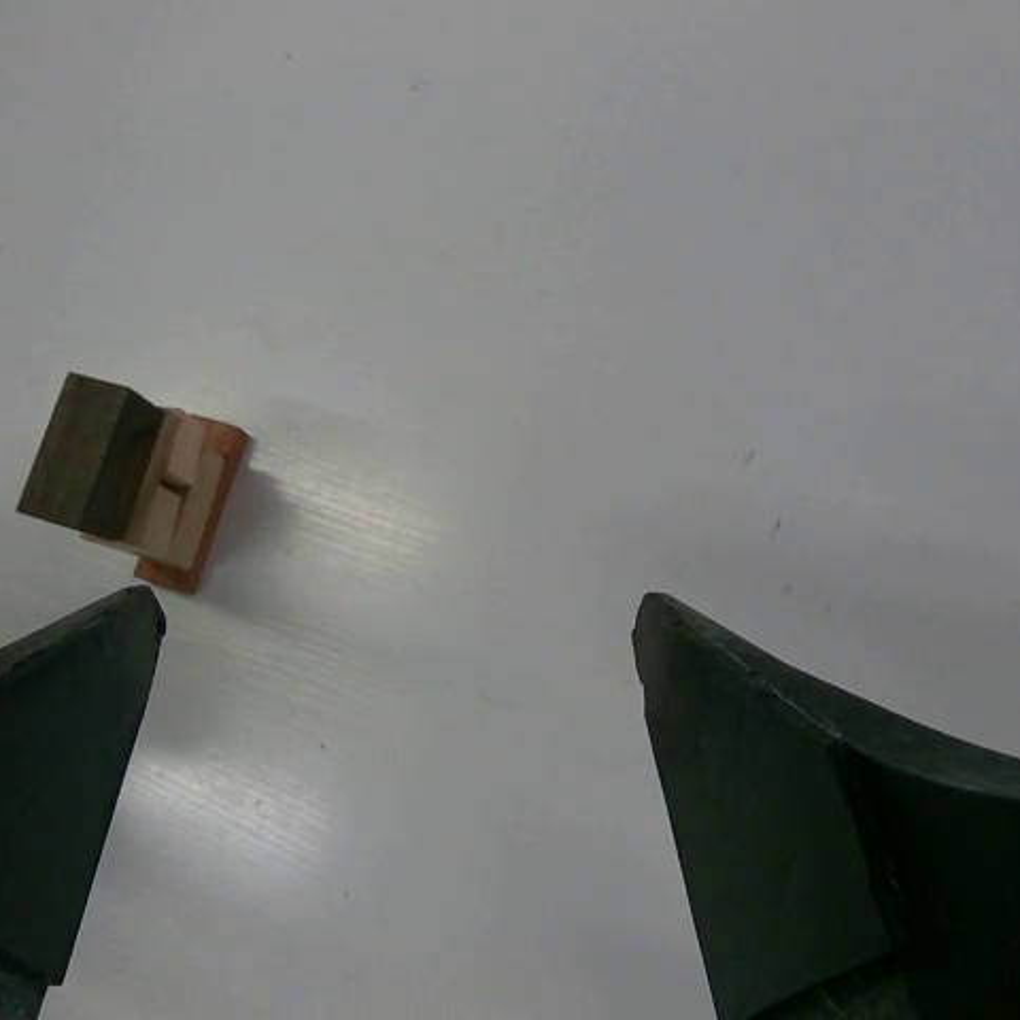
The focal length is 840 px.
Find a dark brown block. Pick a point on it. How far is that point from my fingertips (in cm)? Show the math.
Where the fingertips would meet: at (392, 609), depth ≈ 14.9 cm
Dark brown block: at (100, 436), depth ≈ 32.6 cm
Forward = object depth - fingertip depth = 32.6 - 14.9 = 17.7 cm
Right of the fingertips ≈ -12.1 cm
Down from the fingertips ≈ -4.5 cm
Distance = √(forward² + right² + down²) = √(17.7² + (-12.1)² + (-4.5)²) = 21.9 cm
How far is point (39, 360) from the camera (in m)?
0.473
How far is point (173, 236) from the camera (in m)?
0.477
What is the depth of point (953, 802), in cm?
6.0
